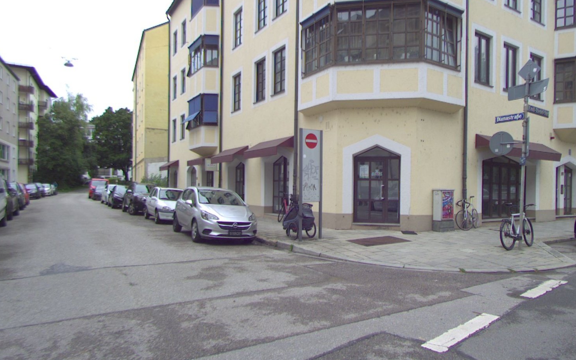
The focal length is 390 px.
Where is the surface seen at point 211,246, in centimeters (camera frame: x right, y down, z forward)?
(-187, 158, 963)

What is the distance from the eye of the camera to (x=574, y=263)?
7747 mm

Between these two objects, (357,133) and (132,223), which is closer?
(357,133)

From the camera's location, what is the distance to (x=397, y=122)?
12.2m

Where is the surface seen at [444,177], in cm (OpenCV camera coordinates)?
(520, -9, 1264)

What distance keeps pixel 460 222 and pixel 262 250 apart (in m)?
7.55

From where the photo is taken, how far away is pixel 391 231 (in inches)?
465

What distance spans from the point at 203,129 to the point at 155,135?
21.0 m

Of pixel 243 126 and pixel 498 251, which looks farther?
pixel 243 126

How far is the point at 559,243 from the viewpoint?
10.5 metres

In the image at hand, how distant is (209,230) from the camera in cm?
1004

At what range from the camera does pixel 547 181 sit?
53.0 feet

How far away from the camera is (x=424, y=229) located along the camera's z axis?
1211 centimetres

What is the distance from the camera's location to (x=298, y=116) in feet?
48.4

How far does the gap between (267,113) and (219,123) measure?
5.97m

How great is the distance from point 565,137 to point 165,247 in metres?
17.6

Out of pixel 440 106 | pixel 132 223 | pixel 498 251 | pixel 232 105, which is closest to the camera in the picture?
pixel 498 251

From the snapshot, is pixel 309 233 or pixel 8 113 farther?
pixel 8 113

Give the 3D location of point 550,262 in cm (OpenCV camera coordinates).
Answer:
(557, 169, 790)

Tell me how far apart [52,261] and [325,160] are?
8331 millimetres

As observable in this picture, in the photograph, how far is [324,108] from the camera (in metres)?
13.2

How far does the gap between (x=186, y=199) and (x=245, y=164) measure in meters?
7.34

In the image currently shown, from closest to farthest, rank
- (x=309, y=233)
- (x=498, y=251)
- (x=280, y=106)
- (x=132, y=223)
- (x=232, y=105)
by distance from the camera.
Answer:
(x=498, y=251) → (x=309, y=233) → (x=132, y=223) → (x=280, y=106) → (x=232, y=105)
